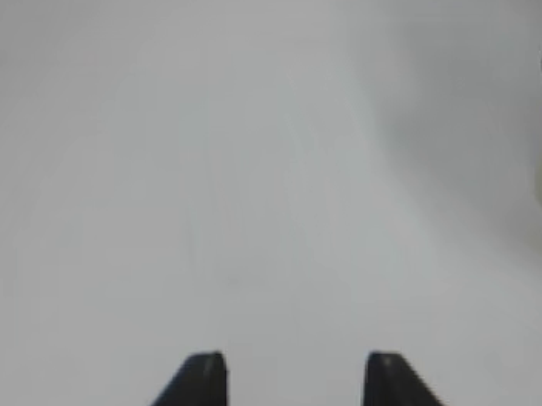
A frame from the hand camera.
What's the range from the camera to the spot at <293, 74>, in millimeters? The spot at <293, 74> sits about 607mm away.
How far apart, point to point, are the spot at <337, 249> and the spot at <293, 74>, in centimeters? 18.8cm or so.
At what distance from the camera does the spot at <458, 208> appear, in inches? 19.9in.
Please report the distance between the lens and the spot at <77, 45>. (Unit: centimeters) Estimated at 62.9cm.
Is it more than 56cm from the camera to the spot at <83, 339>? no
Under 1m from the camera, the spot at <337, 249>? yes
